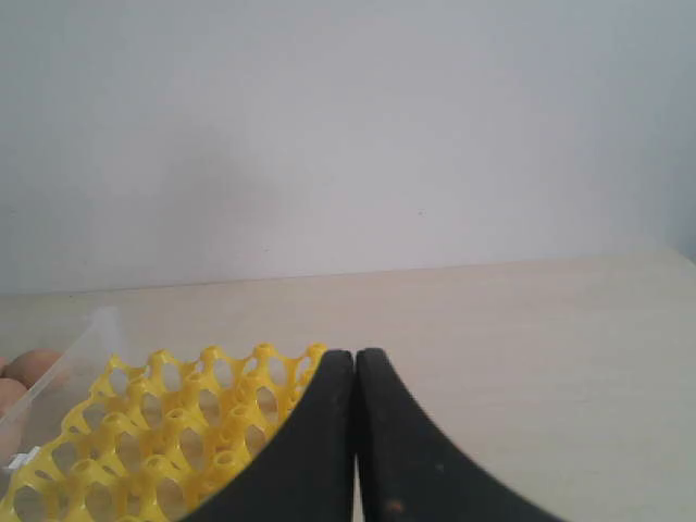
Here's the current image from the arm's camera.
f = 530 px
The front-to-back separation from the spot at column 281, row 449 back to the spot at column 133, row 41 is 52.6 centimeters.
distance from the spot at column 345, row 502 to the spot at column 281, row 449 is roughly 1.4 centimeters
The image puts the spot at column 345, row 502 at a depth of 6.8 centimeters.
